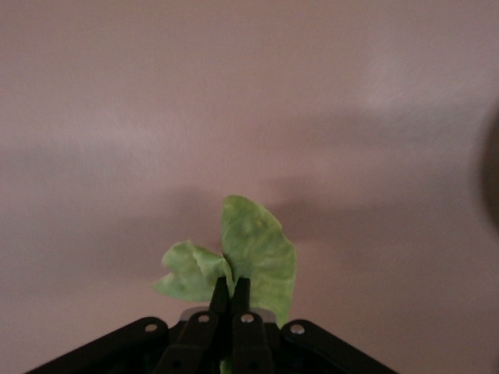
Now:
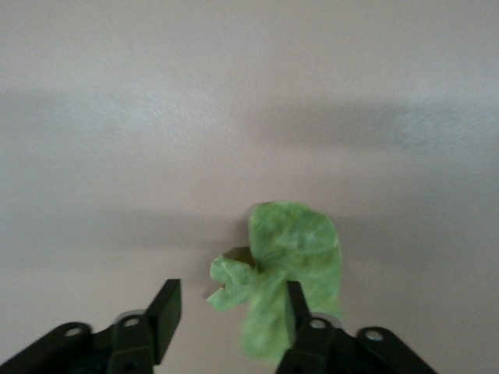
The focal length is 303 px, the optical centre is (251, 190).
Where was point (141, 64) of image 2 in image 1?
[48, 93]
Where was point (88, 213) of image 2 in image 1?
[22, 228]
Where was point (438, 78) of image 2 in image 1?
[298, 71]
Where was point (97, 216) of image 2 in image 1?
[31, 230]
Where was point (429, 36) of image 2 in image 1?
[282, 38]
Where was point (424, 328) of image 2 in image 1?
[336, 294]
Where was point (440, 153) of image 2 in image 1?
[313, 134]
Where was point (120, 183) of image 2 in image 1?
[46, 198]
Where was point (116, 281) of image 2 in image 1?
[56, 287]
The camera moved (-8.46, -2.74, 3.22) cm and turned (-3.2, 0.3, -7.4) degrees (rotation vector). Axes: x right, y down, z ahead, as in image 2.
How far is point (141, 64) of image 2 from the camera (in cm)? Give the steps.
Same point in image 1: (48, 93)
Lens distortion: small
With the camera's turn undone = (48, 93) rotated by (3.2, -0.3, 7.4) degrees = (57, 47)
Disparity in x = 57 - 141 = -84 px
Pixels from centre = 57 - 251 = -194 px
Depth = (focal length * move right - pixels from centre * move ahead) / disparity = (303 * (-8.46) - (-194) * 3.22) / (-84) = (-2563.38 - (-624.68)) / (-84) = -1938.7 / (-84) = 23.1 cm
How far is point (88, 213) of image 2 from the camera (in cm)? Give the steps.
Same point in image 1: (22, 228)
Lens distortion: small
With the camera's turn undone = (22, 228) rotated by (3.2, -0.3, 7.4) degrees = (18, 181)
Disparity in x = 18 - 88 = -70 px
Pixels from centre = 18 - 251 = -233 px
Depth = (focal length * move right - pixels from centre * move ahead) / disparity = (303 * (-8.46) - (-233) * 3.22) / (-70) = (-2563.38 - (-750.26)) / (-70) = -1813.12 / (-70) = 25.9 cm
